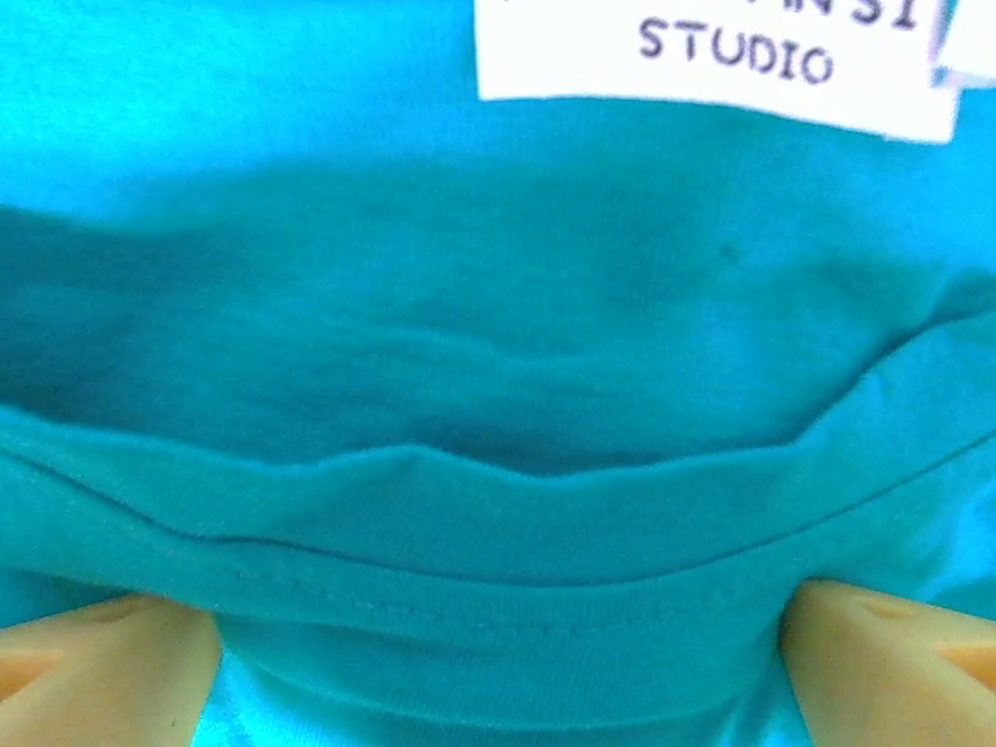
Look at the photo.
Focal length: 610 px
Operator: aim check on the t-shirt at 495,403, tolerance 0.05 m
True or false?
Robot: True
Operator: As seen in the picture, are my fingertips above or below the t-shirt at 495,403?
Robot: Below
